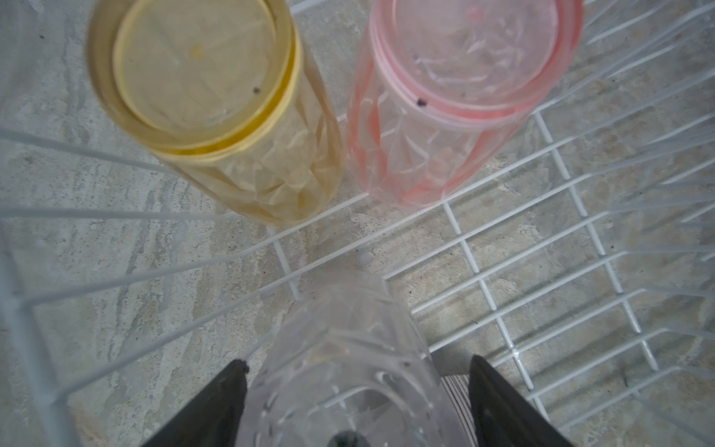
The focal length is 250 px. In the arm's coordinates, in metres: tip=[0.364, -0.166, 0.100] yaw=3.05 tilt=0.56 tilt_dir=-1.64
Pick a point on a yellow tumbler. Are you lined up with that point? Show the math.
Yellow tumbler: pixel (201, 97)
Where the gripper would land: (349, 374)
Gap right in the image ≈ -0.044 m
Gap up in the image ≈ 0.085 m
Image right, in the arm's axes = (cos(yaw), sin(yaw)) = (cos(3.05), sin(3.05)) = (-0.996, 0.091)
Image up, in the arm's axes = (-sin(yaw), cos(yaw)) = (-0.091, -0.996)
Move = gap right × image right + gap up × image up = -0.044 × (-0.996, 0.091) + 0.085 × (-0.091, -0.996) = (0.036, -0.089) m
Target = tip + move = (0.364, -0.166) + (0.036, -0.089) = (0.400, -0.255) m
Length of the move = √(0.036² + (-0.089)²) = 0.096 m
Lined up (within 0.02 m)? 0.096 ≥ 0.02, so no
